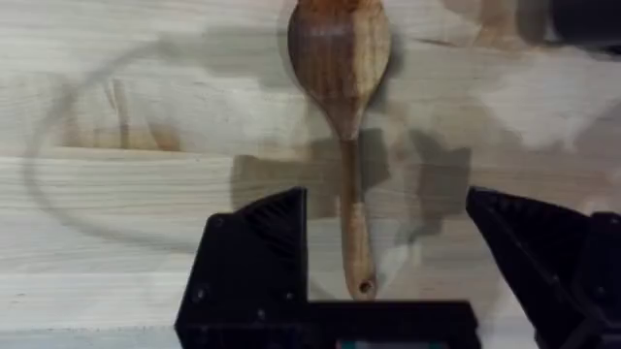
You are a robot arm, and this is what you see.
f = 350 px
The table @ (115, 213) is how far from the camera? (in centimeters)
24.8 centimeters
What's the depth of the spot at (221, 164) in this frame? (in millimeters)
252 millimeters
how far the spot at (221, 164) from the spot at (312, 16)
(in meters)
0.116 meters
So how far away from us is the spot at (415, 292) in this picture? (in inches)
11.8 inches
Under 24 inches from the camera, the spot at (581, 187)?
yes
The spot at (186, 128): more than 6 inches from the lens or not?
yes
